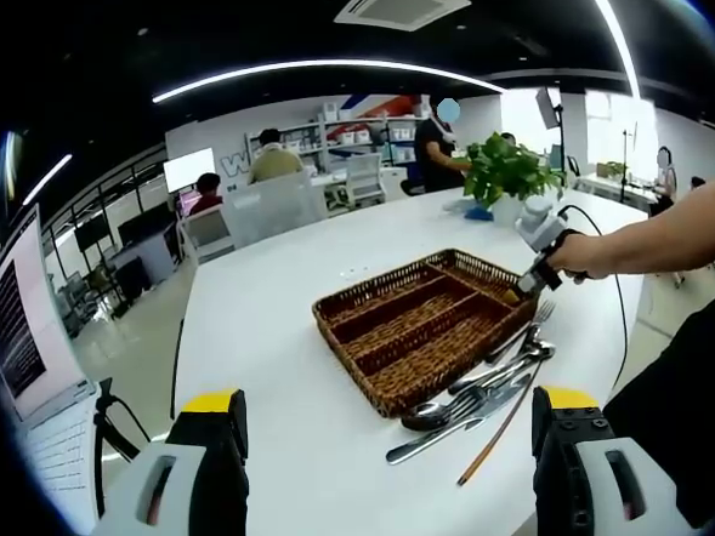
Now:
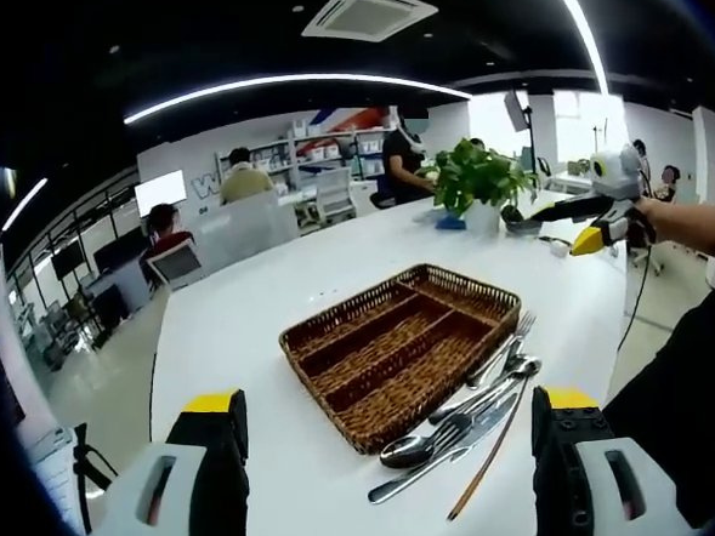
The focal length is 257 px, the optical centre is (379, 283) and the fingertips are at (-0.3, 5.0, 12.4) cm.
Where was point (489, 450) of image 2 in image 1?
[501, 423]
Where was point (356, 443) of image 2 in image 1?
[380, 404]
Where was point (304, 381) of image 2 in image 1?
[334, 347]
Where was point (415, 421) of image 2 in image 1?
[436, 389]
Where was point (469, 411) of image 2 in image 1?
[485, 385]
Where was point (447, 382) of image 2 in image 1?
[467, 357]
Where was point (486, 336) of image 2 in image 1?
[505, 318]
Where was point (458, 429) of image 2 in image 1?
[474, 400]
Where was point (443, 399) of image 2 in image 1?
[463, 372]
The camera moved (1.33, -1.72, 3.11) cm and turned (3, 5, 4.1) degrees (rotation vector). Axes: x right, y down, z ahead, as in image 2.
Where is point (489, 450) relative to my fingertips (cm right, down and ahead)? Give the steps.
Same point in image 1: (501, 423)
Lens distortion: too large to triangulate
Depth: about 23.0 cm
Right of the camera: about 12.8 cm
Down from the camera: about 19.3 cm
From the fingertips = (right, down, depth) - fingertips = (12.8, 19.3, 23.0) - (-0.3, 5.0, 12.4) = (13.1, 14.3, 10.6) cm
Would the fingertips close on that exact spot? no
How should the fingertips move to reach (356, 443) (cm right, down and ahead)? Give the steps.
Same point in image 1: (380, 404)
Lens distortion: too large to triangulate
Depth: about 24.6 cm
Right of the camera: about -2.6 cm
Down from the camera: about 17.8 cm
From the fingertips = (right, down, depth) - fingertips = (-2.6, 17.8, 24.6) - (-0.3, 5.0, 12.4) = (-2.3, 12.8, 12.2) cm
Would the fingertips close on that exact spot? no
